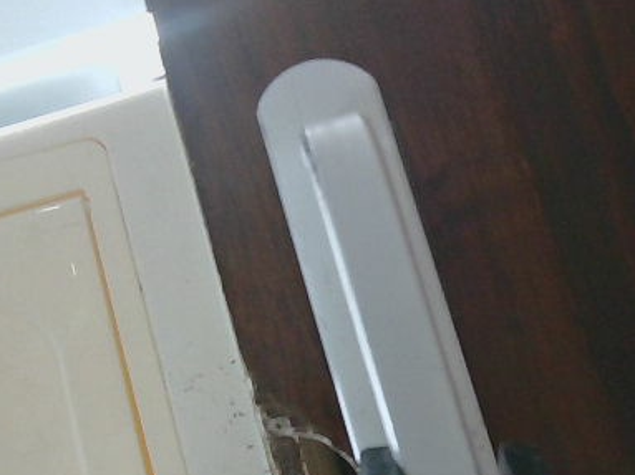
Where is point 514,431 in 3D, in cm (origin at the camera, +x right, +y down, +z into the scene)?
(4.9, 4.8, 18.6)

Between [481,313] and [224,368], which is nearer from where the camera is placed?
[481,313]

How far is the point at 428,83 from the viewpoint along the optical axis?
0.196m

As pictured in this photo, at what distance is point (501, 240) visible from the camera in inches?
7.46

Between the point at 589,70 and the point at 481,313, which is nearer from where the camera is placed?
the point at 481,313

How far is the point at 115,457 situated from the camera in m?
0.276

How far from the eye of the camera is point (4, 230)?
30.0cm

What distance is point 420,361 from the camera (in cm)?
14.6

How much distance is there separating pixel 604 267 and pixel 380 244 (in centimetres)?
14.3

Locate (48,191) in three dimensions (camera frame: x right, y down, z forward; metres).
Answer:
(-0.099, -0.017, 0.302)

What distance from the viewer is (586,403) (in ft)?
0.614

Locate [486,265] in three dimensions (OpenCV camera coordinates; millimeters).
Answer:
(42, 7, 189)

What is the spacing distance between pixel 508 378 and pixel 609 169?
0.119 meters

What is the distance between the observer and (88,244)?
0.968 feet

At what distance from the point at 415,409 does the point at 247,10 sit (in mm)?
114

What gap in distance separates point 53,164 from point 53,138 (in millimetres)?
11

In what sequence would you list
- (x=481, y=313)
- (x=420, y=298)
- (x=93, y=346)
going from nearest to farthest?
(x=420, y=298) → (x=481, y=313) → (x=93, y=346)

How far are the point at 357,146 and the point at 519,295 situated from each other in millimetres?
62

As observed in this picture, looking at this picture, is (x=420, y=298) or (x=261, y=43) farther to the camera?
(x=261, y=43)

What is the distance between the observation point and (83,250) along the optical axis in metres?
0.294

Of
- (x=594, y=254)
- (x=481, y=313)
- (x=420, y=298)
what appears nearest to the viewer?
(x=420, y=298)

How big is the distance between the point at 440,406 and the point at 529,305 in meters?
0.055

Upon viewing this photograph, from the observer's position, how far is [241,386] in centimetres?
27.4
